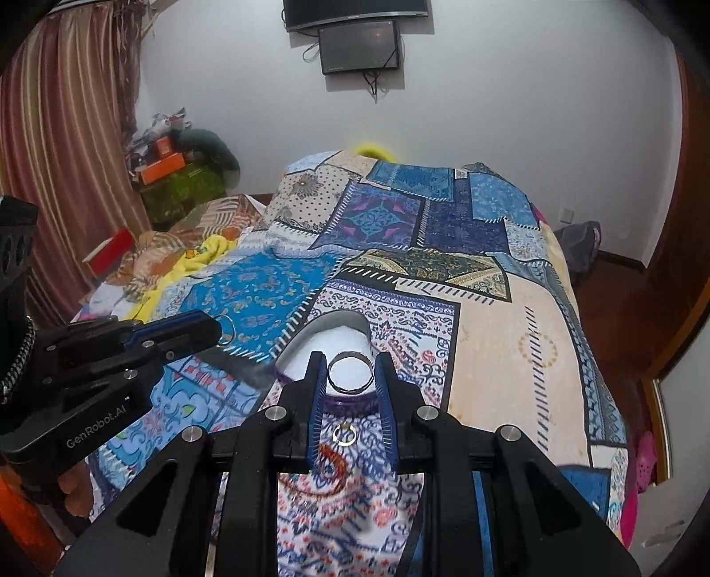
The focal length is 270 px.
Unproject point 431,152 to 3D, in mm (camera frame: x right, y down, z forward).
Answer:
(448, -745, 1259)

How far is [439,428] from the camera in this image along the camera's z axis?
2.73 inches

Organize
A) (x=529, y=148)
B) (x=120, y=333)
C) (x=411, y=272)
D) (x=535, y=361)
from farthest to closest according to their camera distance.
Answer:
(x=529, y=148) > (x=411, y=272) > (x=535, y=361) > (x=120, y=333)

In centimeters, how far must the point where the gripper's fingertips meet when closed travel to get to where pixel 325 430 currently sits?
11.1

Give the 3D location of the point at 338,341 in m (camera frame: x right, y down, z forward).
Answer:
(-0.007, 0.046, 0.262)

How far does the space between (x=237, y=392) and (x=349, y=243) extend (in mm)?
361

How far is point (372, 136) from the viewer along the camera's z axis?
129.2 centimetres

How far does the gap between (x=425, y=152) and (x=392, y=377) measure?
1.464 m

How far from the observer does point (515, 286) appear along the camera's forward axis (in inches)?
13.53

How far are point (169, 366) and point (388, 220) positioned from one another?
50.4 centimetres

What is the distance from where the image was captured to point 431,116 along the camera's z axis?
44.42 inches

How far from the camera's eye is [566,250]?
3.363 feet

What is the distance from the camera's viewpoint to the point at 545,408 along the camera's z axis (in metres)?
0.197

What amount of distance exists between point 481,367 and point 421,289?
0.422 ft

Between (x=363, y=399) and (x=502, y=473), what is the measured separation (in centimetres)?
16.2

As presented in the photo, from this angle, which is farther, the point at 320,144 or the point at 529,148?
the point at 320,144

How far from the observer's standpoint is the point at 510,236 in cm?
53.5

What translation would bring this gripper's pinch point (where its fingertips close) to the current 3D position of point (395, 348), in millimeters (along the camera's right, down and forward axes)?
(50, 20, 147)

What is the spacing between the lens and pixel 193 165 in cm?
134.6

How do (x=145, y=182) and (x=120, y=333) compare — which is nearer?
(x=120, y=333)

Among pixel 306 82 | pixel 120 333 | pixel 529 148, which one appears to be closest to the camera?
pixel 120 333

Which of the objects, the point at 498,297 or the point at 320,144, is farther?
the point at 320,144

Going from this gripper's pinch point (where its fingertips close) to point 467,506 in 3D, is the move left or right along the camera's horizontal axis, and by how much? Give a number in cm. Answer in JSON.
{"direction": "right", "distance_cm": 2.5}

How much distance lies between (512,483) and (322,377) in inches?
3.03

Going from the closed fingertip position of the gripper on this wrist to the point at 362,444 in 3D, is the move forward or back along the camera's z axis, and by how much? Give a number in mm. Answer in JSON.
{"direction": "forward", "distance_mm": 65}

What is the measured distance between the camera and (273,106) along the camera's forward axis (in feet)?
4.206

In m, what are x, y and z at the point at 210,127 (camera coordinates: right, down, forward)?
(-0.914, -1.121, 1.440)
